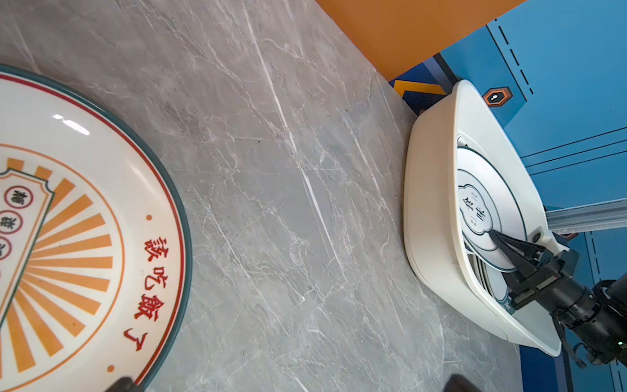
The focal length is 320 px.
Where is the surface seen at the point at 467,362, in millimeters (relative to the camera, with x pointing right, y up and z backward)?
(255, -261, -532)

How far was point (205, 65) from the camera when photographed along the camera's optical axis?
0.29 metres

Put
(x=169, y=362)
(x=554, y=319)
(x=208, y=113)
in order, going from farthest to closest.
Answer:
(x=554, y=319) > (x=208, y=113) > (x=169, y=362)

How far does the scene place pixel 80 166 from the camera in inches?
7.65

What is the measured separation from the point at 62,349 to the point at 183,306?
0.227 feet

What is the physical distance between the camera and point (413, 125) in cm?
56.8

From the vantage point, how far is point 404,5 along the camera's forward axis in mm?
446

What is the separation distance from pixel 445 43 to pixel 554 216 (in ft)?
1.92

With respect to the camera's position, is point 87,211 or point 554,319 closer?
point 87,211

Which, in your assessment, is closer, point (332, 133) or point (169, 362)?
point (169, 362)

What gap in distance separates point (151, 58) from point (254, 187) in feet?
0.42

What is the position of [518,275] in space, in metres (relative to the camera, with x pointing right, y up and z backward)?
(0.322, -0.118, -0.516)

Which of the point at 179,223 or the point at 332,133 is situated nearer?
the point at 179,223

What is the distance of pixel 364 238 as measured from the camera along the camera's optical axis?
1.317ft

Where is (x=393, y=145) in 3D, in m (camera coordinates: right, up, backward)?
(0.122, 0.071, -0.505)

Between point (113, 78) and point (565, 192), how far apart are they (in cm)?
89.4

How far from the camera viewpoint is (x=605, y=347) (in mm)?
439

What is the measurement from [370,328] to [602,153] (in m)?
0.59

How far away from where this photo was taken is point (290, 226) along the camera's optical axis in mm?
318

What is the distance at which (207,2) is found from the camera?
30.3 centimetres

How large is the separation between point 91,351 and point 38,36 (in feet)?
0.63

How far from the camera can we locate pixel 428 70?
530 mm

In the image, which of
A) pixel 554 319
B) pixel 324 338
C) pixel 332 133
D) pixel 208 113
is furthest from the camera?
pixel 554 319
